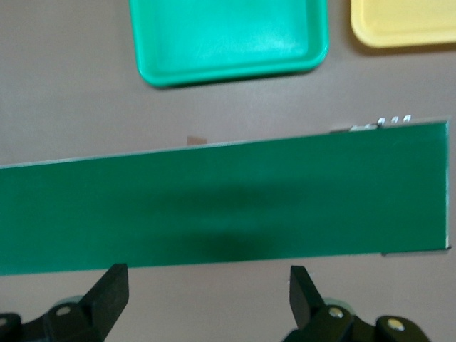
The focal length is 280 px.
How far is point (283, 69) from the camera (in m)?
0.355
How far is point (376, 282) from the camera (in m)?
0.406
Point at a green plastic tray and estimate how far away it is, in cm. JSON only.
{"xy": [189, 40], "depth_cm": 38.3}
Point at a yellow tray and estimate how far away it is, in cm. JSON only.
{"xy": [382, 23], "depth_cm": 35.9}
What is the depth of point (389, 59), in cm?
36.5
